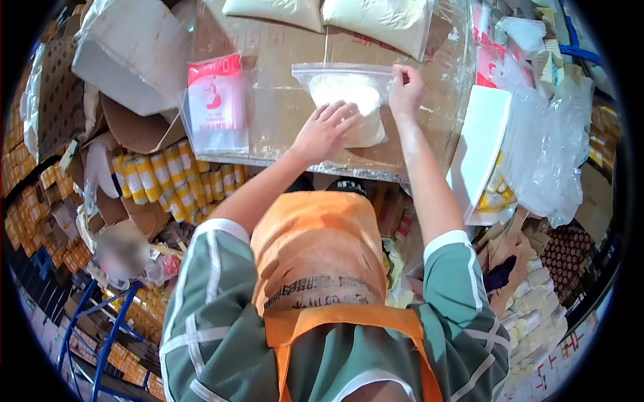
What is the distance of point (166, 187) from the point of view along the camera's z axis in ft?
2.848

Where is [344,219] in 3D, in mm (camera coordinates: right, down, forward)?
(78, 82, 546)

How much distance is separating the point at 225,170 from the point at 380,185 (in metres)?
0.940

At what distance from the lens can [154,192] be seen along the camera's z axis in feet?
2.639

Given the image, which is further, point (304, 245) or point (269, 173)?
point (304, 245)

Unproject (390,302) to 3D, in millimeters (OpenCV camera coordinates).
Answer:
(563, 839, 1297)

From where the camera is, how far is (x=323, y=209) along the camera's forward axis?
0.559m

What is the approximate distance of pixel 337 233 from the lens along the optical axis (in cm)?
51.1

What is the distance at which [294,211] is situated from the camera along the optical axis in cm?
54.6

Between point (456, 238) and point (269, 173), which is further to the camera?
point (269, 173)

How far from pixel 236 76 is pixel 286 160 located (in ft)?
1.143

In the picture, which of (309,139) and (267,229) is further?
(267,229)

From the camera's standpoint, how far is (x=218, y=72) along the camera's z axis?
1.591ft

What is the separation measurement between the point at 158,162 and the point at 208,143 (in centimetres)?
42.7

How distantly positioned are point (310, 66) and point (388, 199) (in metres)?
0.794

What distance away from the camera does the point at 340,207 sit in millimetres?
576

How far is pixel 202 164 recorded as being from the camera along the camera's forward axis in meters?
1.014

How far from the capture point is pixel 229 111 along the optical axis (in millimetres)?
572

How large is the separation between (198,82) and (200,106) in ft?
0.280

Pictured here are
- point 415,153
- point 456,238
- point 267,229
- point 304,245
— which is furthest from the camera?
point 267,229

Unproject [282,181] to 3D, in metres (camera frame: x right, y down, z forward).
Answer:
(-0.063, -0.016, 0.396)

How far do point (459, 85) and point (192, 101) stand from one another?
0.879 meters

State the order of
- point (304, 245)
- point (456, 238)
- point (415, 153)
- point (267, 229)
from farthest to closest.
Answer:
point (267, 229), point (304, 245), point (415, 153), point (456, 238)
